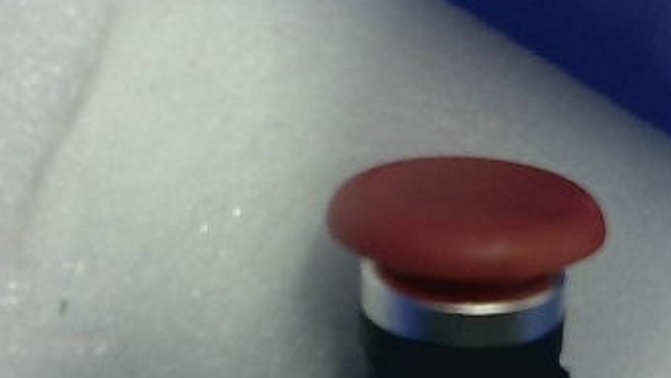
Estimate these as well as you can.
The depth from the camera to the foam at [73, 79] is 13 cm.
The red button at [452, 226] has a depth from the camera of 12 cm.
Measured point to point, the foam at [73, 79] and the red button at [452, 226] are 6 cm apart.
